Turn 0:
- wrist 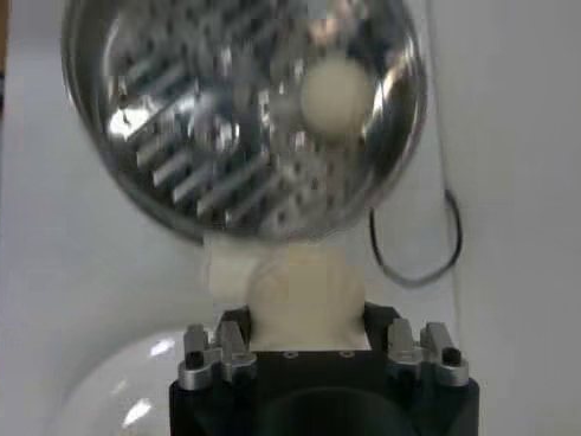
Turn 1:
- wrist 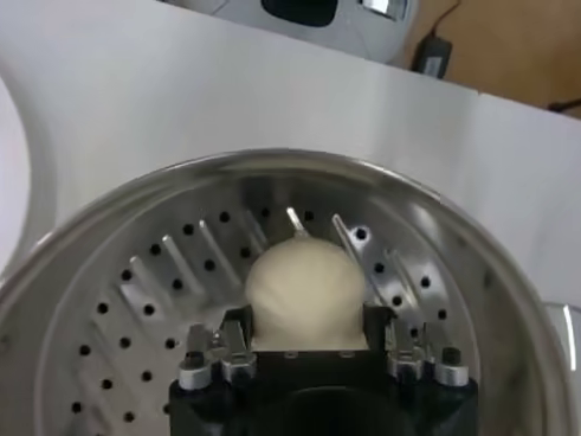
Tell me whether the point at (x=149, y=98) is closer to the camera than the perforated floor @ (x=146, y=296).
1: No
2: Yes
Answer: 1
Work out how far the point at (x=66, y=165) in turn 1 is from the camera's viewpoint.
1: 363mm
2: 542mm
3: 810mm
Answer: 1
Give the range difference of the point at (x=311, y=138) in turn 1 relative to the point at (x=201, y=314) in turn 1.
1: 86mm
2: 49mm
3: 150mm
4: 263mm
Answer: 3
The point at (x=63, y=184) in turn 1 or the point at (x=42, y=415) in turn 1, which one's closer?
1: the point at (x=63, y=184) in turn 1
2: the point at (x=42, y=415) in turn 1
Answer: 2
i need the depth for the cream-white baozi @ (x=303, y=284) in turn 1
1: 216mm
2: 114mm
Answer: 1
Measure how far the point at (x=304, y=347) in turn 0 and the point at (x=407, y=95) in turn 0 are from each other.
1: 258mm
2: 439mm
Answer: 1
